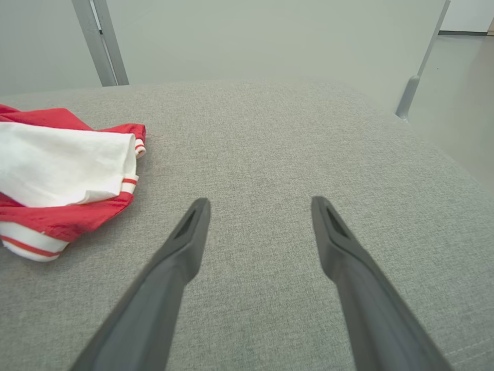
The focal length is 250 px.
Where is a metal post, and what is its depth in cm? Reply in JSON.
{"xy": [100, 41], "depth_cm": 64.1}
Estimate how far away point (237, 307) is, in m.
0.17
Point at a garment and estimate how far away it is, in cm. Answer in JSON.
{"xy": [24, 155], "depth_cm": 18.0}
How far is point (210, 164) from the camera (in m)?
0.26
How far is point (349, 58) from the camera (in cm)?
80.3
